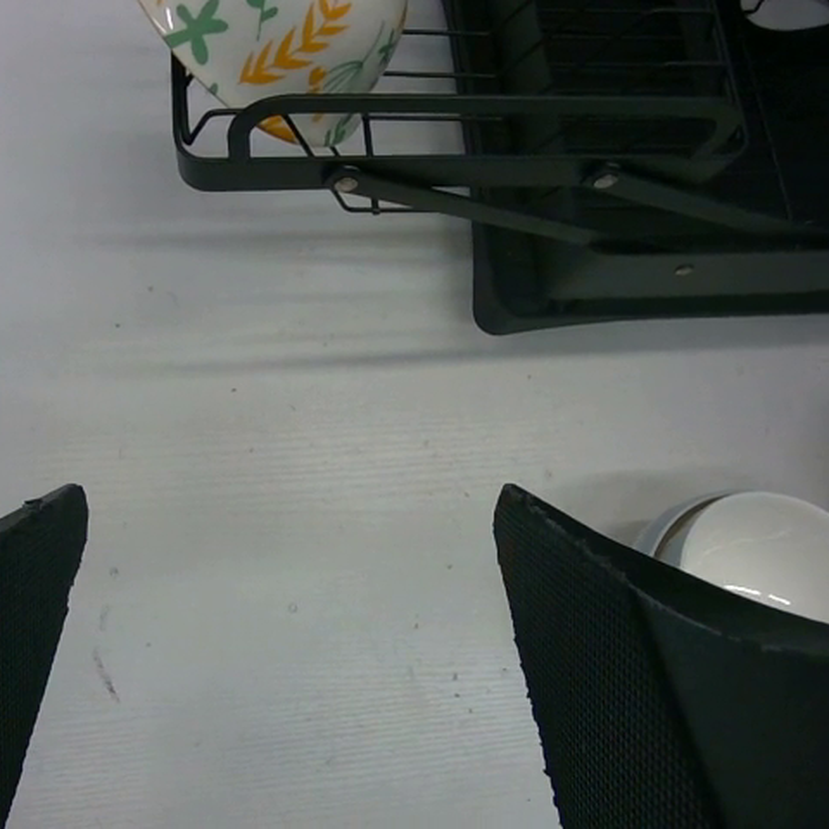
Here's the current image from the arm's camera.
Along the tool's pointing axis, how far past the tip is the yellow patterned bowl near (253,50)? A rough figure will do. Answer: Estimated 15 cm.
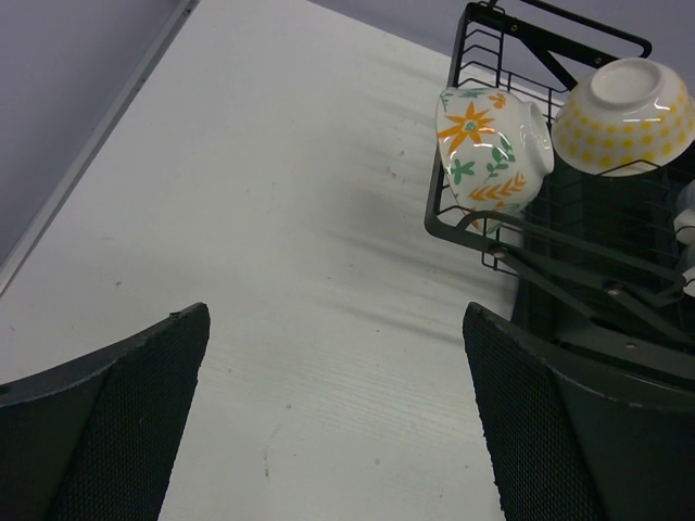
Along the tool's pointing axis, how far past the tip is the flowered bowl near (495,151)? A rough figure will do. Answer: Estimated 17 cm.
